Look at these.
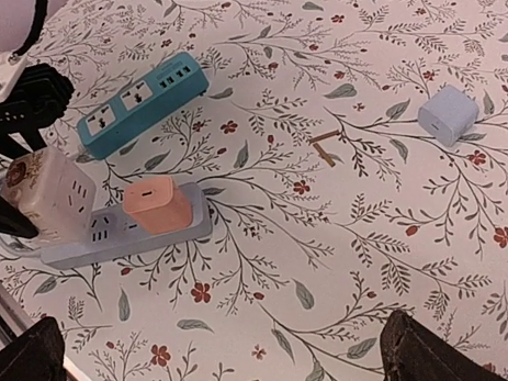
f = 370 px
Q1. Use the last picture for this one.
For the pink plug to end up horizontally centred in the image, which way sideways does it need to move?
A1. right

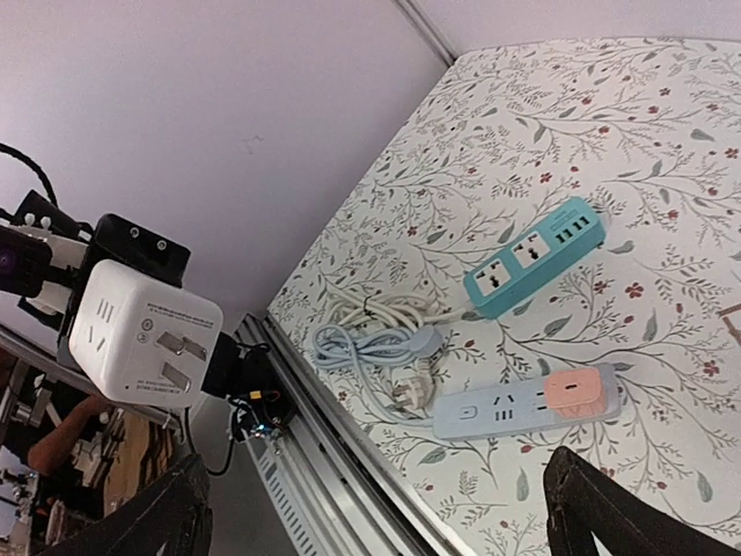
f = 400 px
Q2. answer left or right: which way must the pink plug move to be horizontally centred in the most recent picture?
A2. left

